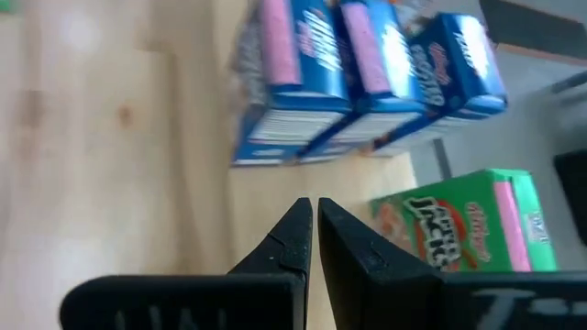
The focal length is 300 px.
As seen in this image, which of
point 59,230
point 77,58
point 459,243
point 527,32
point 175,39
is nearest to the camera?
point 459,243

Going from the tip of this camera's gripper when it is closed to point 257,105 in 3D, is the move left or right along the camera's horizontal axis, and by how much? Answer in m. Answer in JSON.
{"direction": "left", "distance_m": 0.029}

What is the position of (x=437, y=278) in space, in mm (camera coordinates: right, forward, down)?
(18, 36, 14)

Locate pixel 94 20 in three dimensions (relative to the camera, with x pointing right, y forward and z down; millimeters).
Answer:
(-183, 274, -133)

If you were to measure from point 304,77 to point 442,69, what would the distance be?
0.12 metres

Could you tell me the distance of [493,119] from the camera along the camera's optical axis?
5.830 ft

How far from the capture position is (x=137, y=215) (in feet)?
0.81

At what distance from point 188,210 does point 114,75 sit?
0.458 ft

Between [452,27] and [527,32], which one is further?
[527,32]

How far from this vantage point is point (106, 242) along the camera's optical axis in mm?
234

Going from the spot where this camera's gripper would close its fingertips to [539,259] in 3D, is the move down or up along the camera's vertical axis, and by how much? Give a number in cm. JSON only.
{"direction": "down", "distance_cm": 3.7}

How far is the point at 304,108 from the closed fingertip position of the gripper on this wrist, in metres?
0.06

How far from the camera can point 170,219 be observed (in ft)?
0.84

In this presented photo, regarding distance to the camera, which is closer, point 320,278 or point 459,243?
point 459,243

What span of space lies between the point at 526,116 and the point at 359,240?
2398mm

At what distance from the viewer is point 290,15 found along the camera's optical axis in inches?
5.71

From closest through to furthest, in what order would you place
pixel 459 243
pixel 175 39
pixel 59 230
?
pixel 459 243, pixel 59 230, pixel 175 39

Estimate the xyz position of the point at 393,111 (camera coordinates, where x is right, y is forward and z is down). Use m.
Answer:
(0.055, 0.164, -0.029)

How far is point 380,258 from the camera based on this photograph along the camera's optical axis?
0.06 metres

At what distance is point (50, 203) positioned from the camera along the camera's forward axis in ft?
0.74

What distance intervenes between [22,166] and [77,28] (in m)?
0.13

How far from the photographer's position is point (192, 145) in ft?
0.92

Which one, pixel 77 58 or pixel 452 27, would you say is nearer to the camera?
pixel 452 27

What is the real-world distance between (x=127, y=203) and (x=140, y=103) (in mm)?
91

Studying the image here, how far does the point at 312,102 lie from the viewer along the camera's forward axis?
0.14 m

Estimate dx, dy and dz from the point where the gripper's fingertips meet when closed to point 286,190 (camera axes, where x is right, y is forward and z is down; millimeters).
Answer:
(-15, 147, 4)

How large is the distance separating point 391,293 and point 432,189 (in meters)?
0.19
